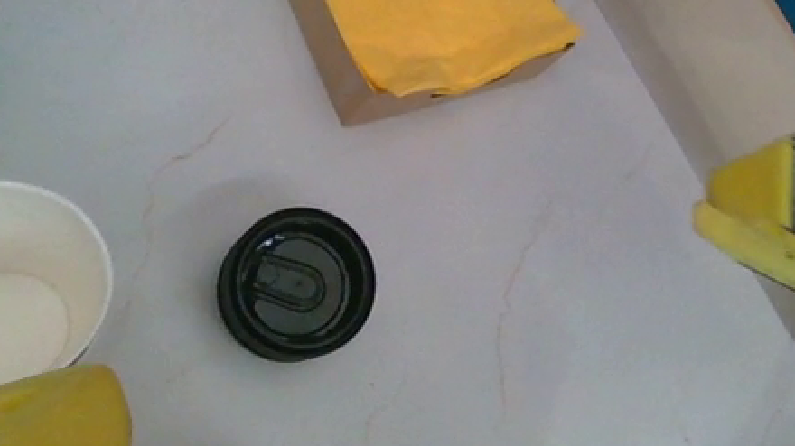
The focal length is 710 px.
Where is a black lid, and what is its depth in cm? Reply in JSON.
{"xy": [297, 282], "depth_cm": 43.5}
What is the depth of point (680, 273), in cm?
64.5
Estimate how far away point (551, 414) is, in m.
0.524
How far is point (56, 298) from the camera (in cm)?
36.9
